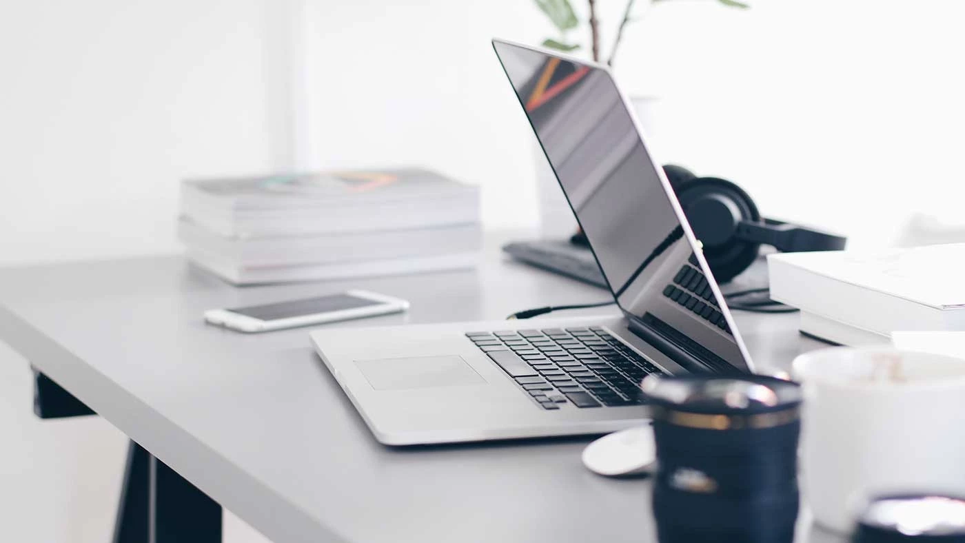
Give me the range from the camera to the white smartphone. 1.26m
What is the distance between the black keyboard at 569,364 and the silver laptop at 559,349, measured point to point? 0.04m
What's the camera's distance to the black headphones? 1.29m
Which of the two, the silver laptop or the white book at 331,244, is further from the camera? The white book
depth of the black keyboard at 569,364 1.06m
